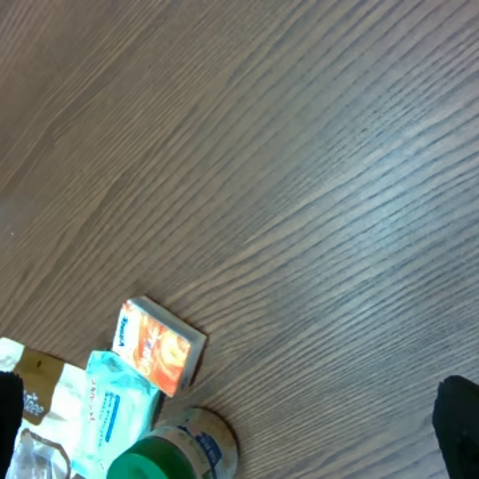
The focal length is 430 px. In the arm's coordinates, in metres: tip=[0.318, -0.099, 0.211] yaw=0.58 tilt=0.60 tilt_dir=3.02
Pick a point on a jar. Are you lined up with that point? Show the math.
Jar: at (188, 450)
Going straight down, the gripper lands at: (384, 274)
Gap right in the picture ≈ -0.122 m
Gap up in the picture ≈ -0.130 m
Picture right, in the arm's axes = (cos(yaw), sin(yaw)) = (cos(0.58), sin(0.58)) = (0.836, 0.548)
Picture up, in the arm's axes = (-sin(yaw), cos(yaw)) = (-0.548, 0.836)
Move = gap right * picture right + gap up * picture up = -0.122 * (0.836, 0.548) + (-0.130) * (-0.548, 0.836) = (-0.031, -0.176) m
Goal = tip + move = (0.318, -0.099) + (-0.031, -0.176) = (0.287, -0.275) m
Length of the move = sqrt((-0.031)^2 + (-0.176)^2) = 0.179 m
Lined up (within 0.02 m)? 0.179 >= 0.02, so no
